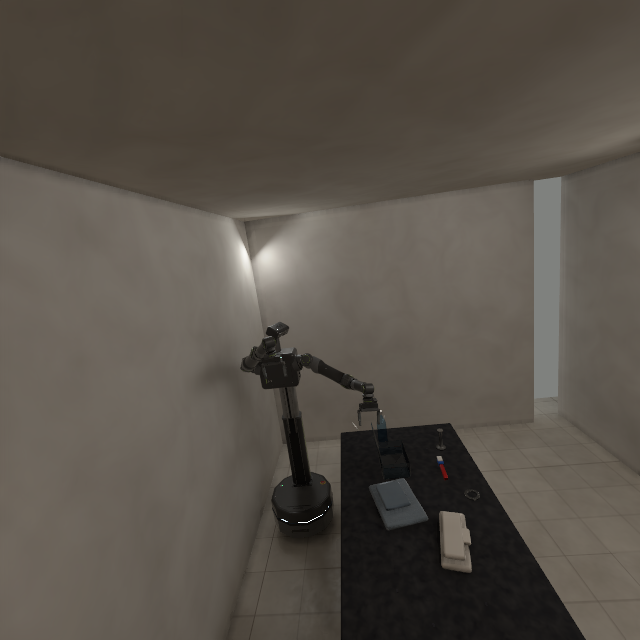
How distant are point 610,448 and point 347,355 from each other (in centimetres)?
265.8

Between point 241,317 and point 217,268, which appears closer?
point 217,268

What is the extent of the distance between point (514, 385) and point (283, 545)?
2.911m

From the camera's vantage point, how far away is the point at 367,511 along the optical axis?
1915 mm

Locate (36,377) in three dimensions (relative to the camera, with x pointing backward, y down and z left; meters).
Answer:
(-1.030, 0.178, 0.880)

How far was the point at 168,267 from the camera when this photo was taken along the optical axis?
6.194 feet

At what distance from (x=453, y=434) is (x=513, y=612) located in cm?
127.1

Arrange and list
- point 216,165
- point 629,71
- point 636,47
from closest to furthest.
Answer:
point 636,47 < point 629,71 < point 216,165

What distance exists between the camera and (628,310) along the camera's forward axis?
277.2 centimetres

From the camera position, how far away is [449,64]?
817 millimetres

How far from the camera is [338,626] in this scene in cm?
203.1

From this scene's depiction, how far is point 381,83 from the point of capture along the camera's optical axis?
867mm

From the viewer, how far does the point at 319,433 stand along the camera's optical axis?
13.157ft

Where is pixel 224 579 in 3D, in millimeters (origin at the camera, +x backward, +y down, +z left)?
(-2120, 1658, 610)

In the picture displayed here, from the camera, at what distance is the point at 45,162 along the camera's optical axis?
1.096m

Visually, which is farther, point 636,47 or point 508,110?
point 508,110

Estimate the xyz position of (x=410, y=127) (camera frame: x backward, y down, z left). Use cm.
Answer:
(-124.5, -72.2, -33.9)

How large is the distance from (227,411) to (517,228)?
129.05 inches

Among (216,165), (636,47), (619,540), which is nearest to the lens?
(636,47)

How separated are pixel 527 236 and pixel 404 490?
2844 millimetres

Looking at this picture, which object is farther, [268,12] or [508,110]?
[508,110]

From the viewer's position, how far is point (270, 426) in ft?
11.859

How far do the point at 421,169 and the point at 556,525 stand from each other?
277.2cm
